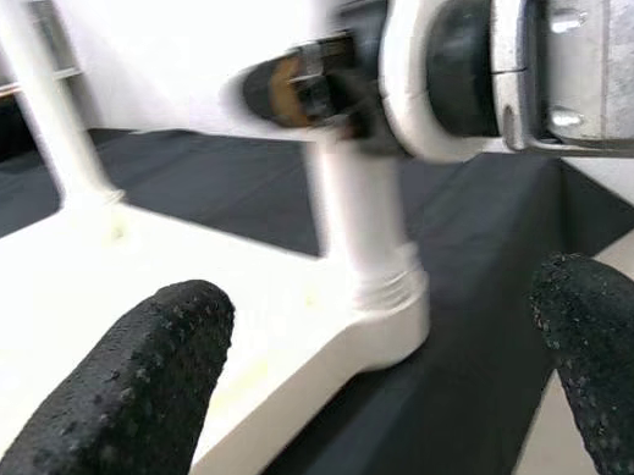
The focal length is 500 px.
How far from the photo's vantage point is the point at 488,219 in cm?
38.7

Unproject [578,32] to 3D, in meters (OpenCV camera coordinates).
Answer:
(0.063, -0.050, 0.119)

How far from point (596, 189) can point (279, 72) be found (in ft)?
1.202

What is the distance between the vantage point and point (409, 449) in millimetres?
226

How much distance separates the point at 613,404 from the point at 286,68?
14.7cm

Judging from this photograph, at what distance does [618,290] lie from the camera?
79mm

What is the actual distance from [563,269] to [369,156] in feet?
0.416

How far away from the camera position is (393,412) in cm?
23.5

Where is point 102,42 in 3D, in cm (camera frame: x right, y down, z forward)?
(-34.1, -31.1, 83.6)

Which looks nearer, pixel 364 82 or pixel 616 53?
pixel 616 53

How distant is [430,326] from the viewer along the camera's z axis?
0.281 m

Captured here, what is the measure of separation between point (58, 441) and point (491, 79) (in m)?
0.132

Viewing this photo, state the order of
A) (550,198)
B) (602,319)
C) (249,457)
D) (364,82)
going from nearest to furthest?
(602,319) < (364,82) < (249,457) < (550,198)

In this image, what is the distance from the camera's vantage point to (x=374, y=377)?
0.835 feet

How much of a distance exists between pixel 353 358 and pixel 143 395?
0.188 m

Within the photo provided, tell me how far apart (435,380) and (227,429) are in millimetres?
110

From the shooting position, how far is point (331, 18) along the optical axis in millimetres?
185

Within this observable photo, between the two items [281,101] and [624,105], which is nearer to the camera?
[624,105]

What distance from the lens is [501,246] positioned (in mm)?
351

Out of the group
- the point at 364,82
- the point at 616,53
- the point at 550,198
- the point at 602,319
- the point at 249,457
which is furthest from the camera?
the point at 550,198

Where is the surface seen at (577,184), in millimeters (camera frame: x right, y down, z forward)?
(234, -47, 440)

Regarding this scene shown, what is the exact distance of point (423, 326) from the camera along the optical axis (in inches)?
10.25
